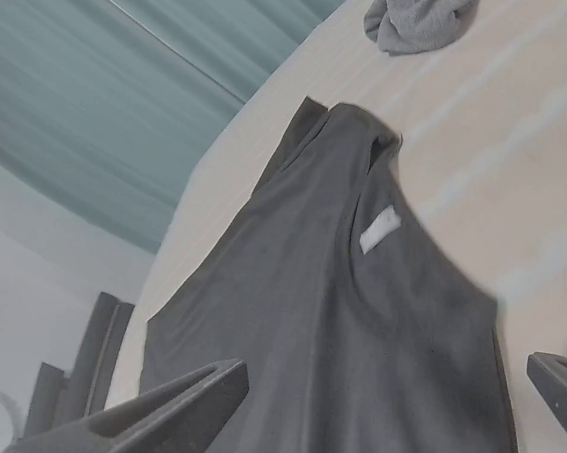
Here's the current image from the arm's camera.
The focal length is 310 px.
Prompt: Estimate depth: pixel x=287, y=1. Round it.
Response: 127cm

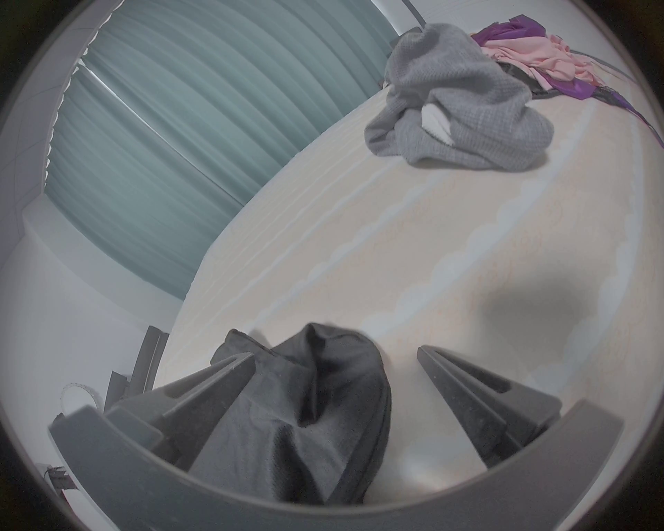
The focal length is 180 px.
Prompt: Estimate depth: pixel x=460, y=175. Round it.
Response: 12cm

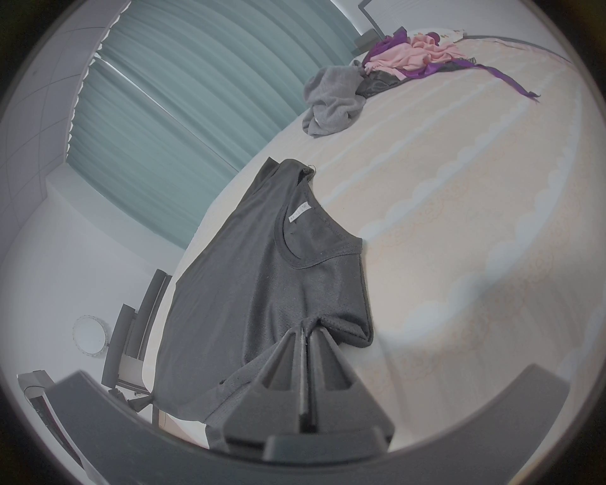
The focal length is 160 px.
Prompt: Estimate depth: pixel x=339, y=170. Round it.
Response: 21cm

